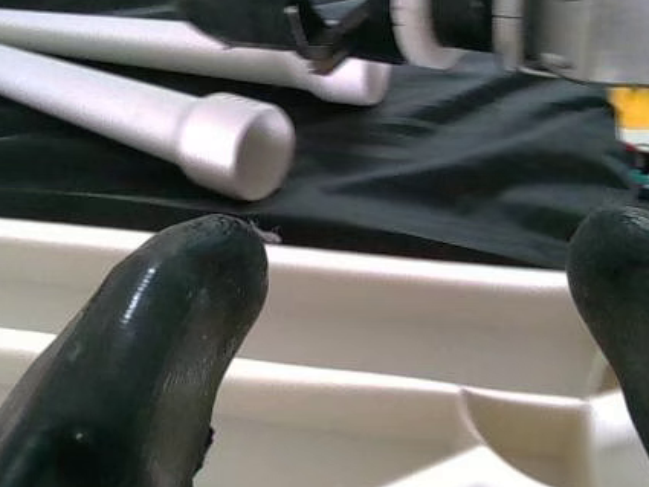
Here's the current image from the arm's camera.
1. Let me know the depth of the surface at <165, 255>. (Unit: meters)
0.078 m
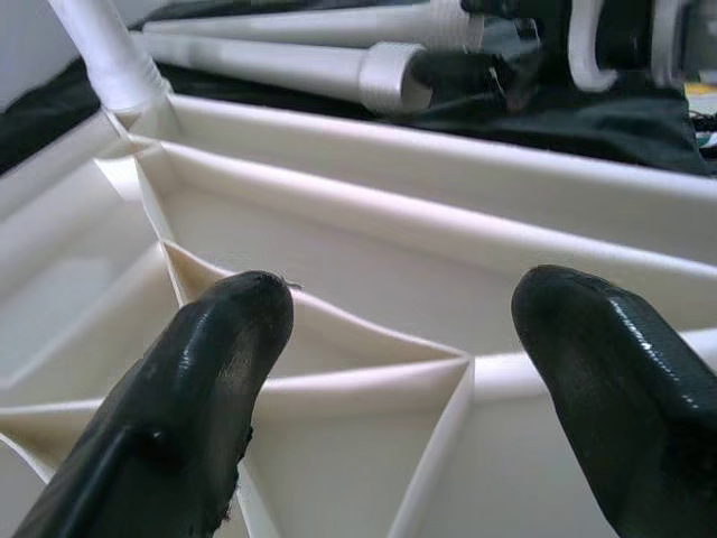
2. Let me know the depth of the surface at <621, 520>. (Unit: meters)
0.064 m
